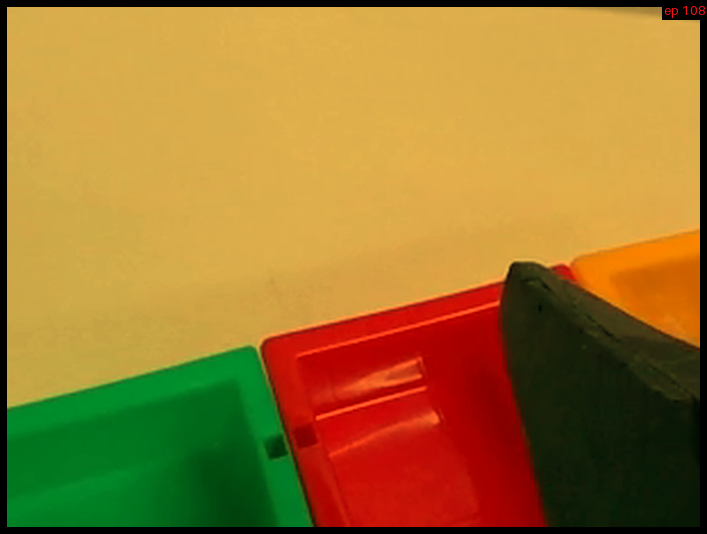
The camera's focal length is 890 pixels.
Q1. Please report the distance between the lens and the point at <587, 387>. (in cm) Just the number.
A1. 11.6

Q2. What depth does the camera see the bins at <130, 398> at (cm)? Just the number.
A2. 27.7

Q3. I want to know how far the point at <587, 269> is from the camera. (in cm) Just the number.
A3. 32.9

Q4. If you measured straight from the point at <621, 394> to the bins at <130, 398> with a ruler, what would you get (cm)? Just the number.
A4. 20.1

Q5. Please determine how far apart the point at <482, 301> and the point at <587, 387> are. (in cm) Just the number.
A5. 20.4

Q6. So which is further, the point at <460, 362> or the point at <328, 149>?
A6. point at <328, 149>

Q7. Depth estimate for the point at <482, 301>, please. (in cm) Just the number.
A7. 31.9

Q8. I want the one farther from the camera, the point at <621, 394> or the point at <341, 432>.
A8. point at <341, 432>

